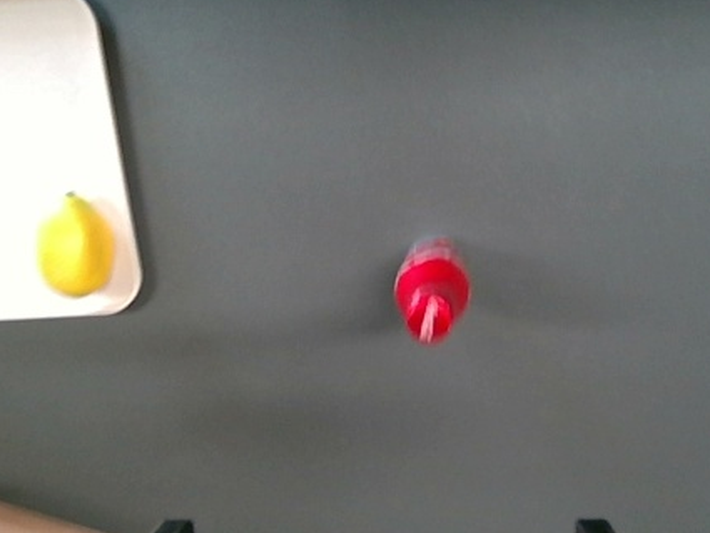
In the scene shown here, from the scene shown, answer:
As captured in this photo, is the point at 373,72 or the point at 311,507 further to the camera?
the point at 311,507

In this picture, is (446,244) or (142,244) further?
(142,244)

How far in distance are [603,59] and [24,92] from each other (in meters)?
0.472

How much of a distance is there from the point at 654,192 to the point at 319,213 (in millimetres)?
276

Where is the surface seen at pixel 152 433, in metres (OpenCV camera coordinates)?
(-0.184, 0.154, 0.601)

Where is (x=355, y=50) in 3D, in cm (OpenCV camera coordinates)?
(0.1, -17.1, 52.6)

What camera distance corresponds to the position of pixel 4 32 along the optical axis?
22.11 inches

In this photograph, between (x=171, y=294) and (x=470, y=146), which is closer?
(x=470, y=146)

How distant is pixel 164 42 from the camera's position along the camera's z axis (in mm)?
546

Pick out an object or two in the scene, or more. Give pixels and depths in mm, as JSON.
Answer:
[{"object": "coke bottle", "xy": [430, 291], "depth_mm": 414}]

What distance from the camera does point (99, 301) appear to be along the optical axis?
585 millimetres

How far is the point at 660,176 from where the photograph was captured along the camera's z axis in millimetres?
506

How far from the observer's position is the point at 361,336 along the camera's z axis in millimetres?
560

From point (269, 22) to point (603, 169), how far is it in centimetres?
29.2

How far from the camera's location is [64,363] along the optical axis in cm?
60.2

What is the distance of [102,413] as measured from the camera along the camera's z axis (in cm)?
60.5

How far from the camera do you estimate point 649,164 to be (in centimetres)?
50.6

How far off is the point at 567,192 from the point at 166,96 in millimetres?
337
